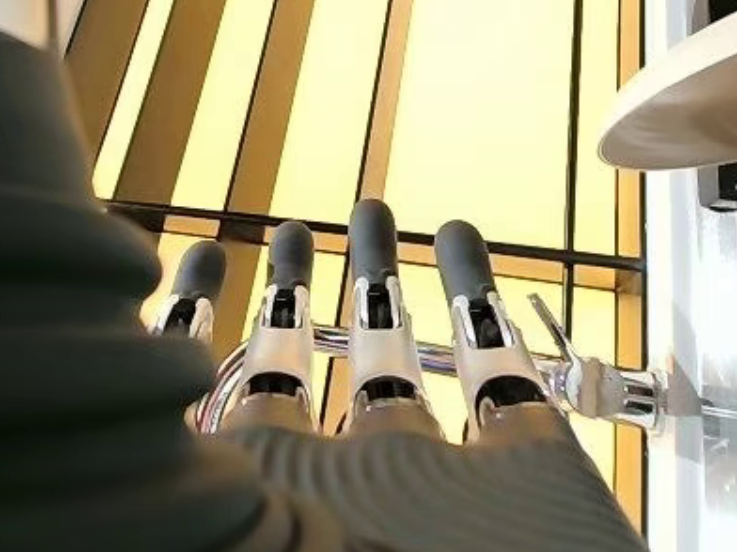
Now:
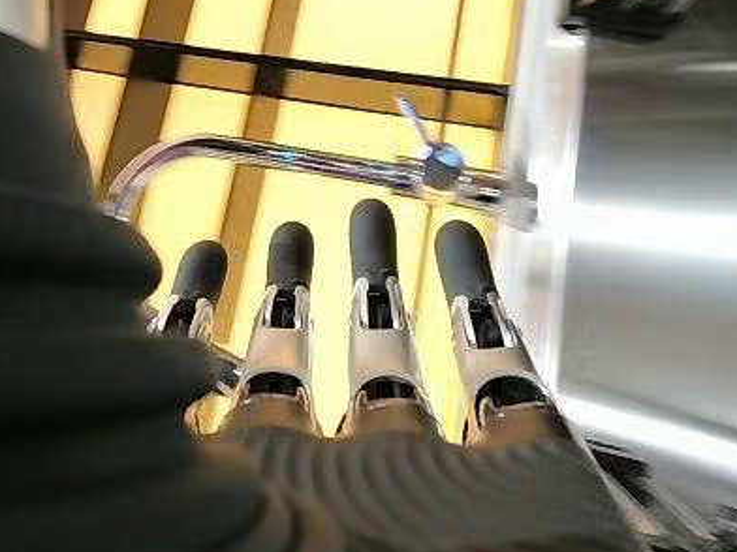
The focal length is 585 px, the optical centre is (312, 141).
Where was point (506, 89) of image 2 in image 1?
[639, 262]
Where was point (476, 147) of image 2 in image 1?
[617, 337]
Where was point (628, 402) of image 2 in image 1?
out of view
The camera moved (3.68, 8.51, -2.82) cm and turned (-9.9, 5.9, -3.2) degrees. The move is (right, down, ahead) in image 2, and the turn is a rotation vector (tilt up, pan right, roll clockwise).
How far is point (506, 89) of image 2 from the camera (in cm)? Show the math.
Match in image 1: (639, 262)
Lens distortion: too large to triangulate
Depth by eye ≈ 61.5 cm
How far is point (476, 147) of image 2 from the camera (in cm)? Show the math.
Match in image 1: (617, 337)
Lens distortion: too large to triangulate
Depth by eye ≈ 60.7 cm
